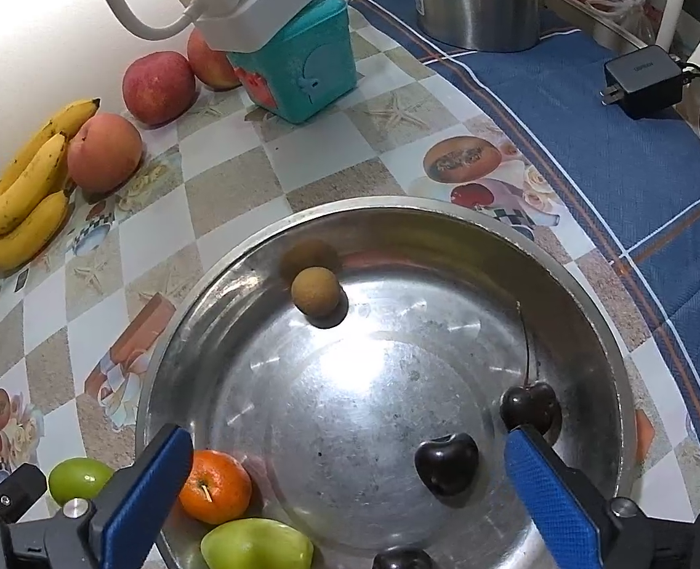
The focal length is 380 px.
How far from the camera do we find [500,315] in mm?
177

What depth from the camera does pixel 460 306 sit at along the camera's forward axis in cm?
18.5

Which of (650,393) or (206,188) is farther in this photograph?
(206,188)

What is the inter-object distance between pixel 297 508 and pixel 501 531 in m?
0.10

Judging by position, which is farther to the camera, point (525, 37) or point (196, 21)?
point (525, 37)

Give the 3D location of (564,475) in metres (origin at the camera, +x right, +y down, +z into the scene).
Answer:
(0.054, 0.046, 0.074)

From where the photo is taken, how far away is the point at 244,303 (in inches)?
7.59

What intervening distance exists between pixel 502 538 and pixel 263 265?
17.9cm

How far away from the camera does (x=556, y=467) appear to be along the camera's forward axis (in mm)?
78

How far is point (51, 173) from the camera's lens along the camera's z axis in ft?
0.84

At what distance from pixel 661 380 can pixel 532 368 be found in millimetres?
82

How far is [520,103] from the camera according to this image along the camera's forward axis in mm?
242

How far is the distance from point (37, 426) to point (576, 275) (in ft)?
1.27

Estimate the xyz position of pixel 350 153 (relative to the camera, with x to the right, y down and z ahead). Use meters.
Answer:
(0.000, -0.088, 0.243)

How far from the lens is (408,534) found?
14.6cm

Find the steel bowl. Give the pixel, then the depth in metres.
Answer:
(577, 295), 0.146 metres

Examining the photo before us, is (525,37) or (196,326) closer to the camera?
(196,326)

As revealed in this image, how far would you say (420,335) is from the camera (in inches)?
7.27
